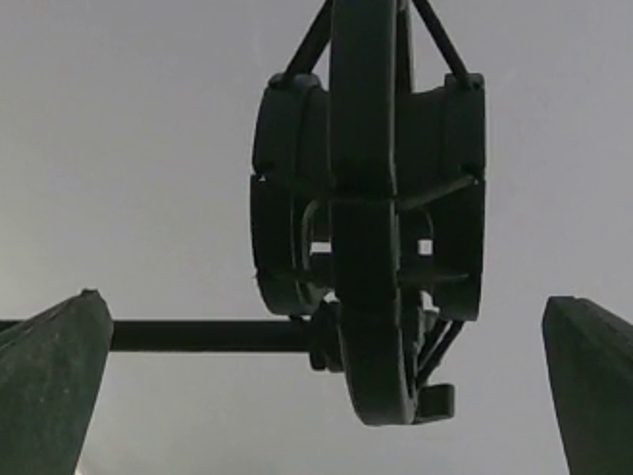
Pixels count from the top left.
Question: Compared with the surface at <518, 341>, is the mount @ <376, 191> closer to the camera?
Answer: yes

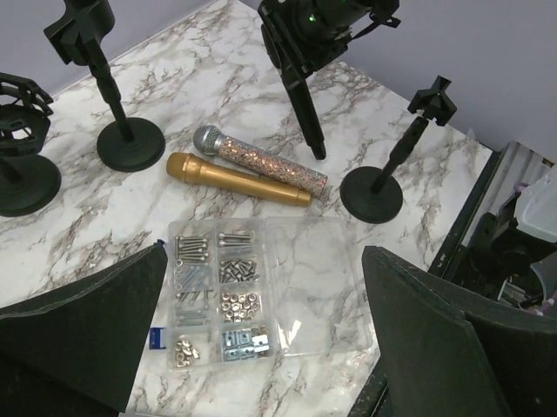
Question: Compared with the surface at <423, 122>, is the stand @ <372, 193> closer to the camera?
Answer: no

